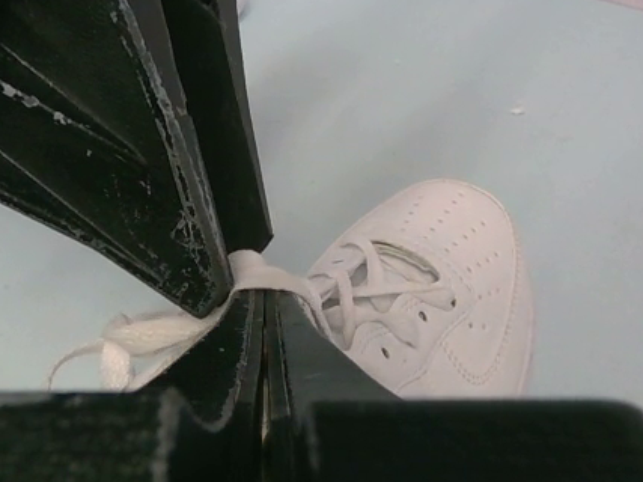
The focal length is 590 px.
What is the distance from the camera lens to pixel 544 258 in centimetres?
31.0

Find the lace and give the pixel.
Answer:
[134,338]

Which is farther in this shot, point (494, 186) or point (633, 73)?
point (633, 73)

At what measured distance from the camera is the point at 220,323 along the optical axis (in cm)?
11.2

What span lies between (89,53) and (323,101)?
0.288 meters

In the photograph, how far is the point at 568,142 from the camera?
36.7 centimetres

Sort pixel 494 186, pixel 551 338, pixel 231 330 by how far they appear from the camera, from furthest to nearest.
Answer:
1. pixel 494 186
2. pixel 551 338
3. pixel 231 330

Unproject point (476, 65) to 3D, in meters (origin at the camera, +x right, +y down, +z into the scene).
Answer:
(0.107, -0.123, 0.418)

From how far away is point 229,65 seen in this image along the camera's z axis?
0.463ft

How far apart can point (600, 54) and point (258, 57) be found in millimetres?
241

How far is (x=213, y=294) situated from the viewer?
0.131 m

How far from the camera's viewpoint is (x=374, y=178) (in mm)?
345

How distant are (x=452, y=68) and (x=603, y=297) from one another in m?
0.195

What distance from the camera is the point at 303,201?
13.09 inches

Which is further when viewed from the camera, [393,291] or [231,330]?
[393,291]

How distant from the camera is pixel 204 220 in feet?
0.406

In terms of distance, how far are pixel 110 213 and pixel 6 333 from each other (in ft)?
0.621

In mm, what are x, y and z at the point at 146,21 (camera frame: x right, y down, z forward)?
(-33, -41, 107)
